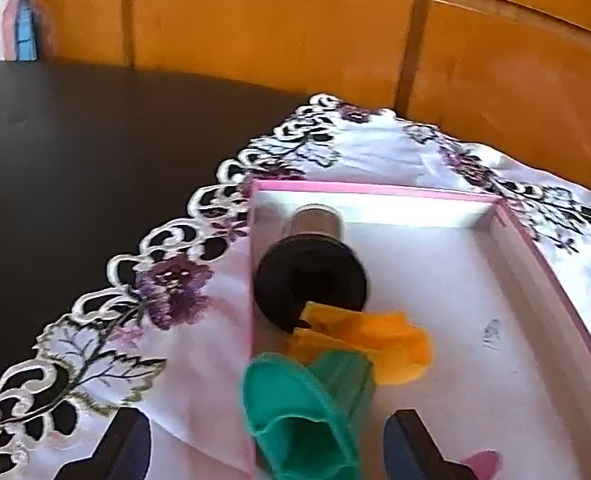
3D distance between the black-capped cylinder at pixel [309, 275] and the shallow pink-edged white box at pixel [563, 310] (inches)	6.3
3D distance between the point at [430, 461] and the point at [345, 371] (inches)	4.3
3D distance between the point at [254, 42] and the point at [185, 437] (inches)	20.0
